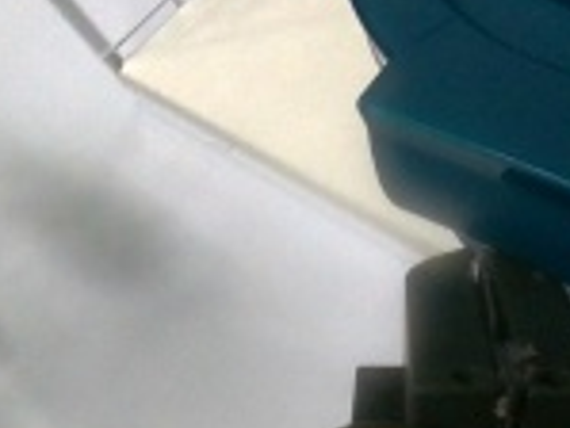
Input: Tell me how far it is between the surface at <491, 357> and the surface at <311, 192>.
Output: Around 13.2 centimeters, point to point.
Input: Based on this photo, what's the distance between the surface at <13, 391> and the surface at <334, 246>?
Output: It comes to 9.4 centimeters.
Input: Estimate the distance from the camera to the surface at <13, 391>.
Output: Its depth is about 22.5 centimeters.
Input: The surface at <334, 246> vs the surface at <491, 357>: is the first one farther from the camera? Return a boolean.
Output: True
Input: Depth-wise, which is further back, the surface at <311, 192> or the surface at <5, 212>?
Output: Farther: the surface at <5, 212>
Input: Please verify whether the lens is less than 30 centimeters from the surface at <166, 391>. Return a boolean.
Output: True
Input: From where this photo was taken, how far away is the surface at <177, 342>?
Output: I'd estimate 20.8 centimeters.
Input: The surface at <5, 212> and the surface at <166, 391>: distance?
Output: Close to 10.9 centimeters.
